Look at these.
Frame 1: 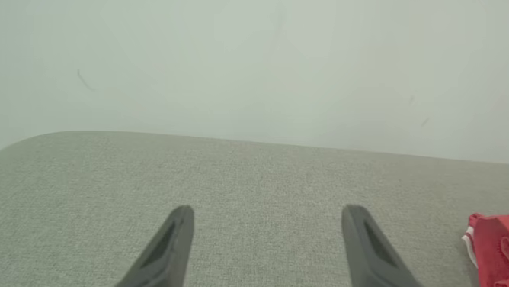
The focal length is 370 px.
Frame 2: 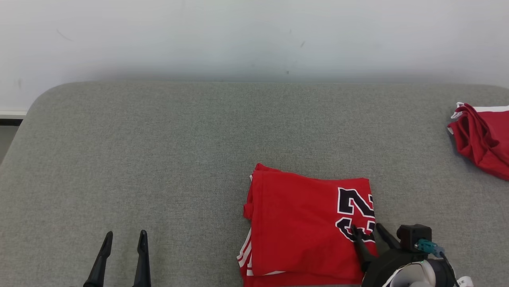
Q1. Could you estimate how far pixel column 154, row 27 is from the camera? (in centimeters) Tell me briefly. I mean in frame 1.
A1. Approximately 62.2 cm.

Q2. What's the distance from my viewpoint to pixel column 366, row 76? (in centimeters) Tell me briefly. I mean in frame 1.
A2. 63.2 cm.

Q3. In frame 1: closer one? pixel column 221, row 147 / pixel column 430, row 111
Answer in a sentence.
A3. It looks like pixel column 221, row 147 is nearer.

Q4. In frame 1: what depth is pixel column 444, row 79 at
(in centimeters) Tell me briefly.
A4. Around 62.8 cm.

